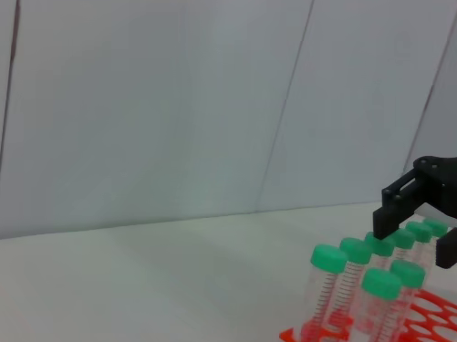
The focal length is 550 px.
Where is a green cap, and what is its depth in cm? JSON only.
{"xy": [328, 258], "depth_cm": 34.5}
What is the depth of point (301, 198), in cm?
85.6
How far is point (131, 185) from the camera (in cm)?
63.5
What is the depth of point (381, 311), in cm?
33.0
